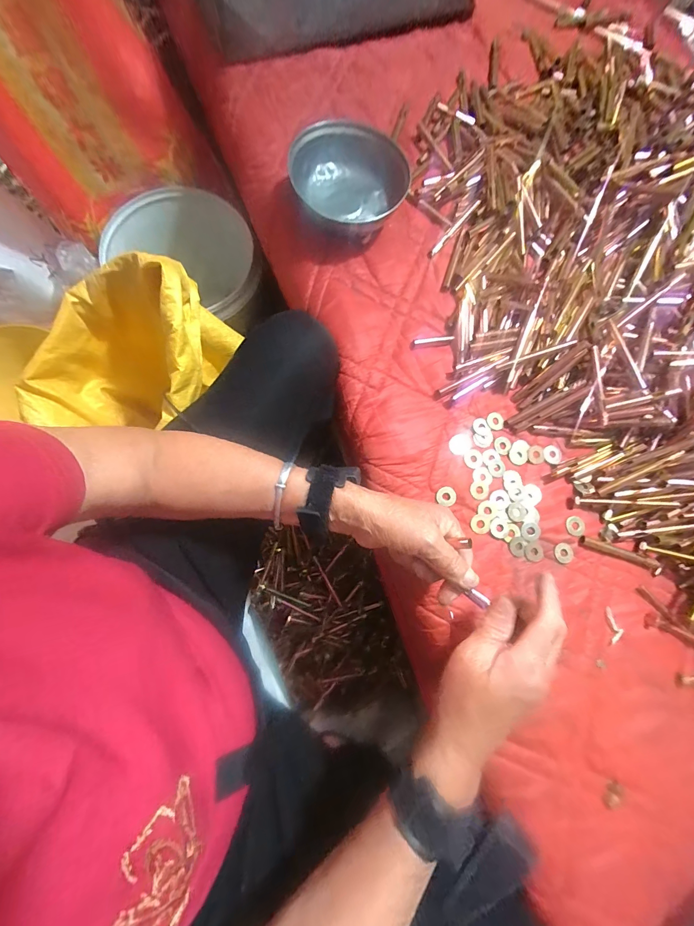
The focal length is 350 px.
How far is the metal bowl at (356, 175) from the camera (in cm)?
42.6
